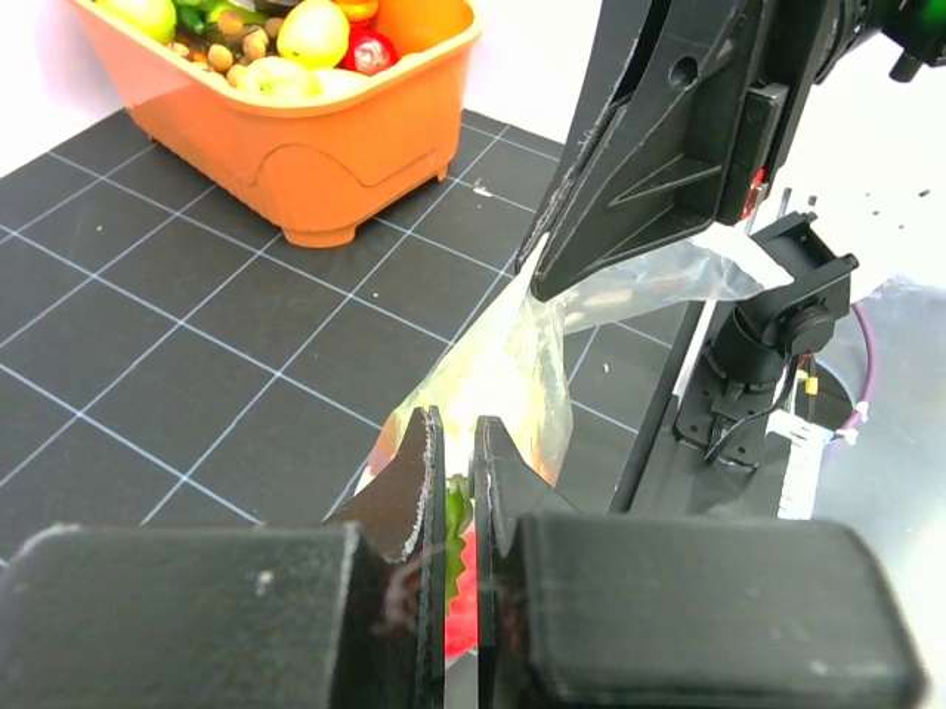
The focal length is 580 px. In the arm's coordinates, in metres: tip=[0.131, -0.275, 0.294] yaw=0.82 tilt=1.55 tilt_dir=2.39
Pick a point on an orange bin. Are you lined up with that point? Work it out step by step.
Orange bin: at (320, 163)
Going straight down, the gripper lands at: (439, 661)
Offset right in the image ≈ -0.111 m
Offset up in the image ≈ 0.352 m
Image right, in the arm's axes = (cos(yaw), sin(yaw)) = (cos(0.82), sin(0.82)) = (0.682, 0.731)
Image up, in the arm's axes = (-sin(yaw), cos(yaw)) = (-0.731, 0.682)
Move = offset right · image right + offset up · image up = -0.111 · (0.682, 0.731) + 0.352 · (-0.731, 0.682) = (-0.333, 0.159) m
New position = tip + move = (0.131, -0.275) + (-0.333, 0.159) = (-0.202, -0.116) m
Distance to move = √((-0.333)² + 0.159²) = 0.369 m
Lined up (within 0.02 m)? 0.369 ≥ 0.02, so no
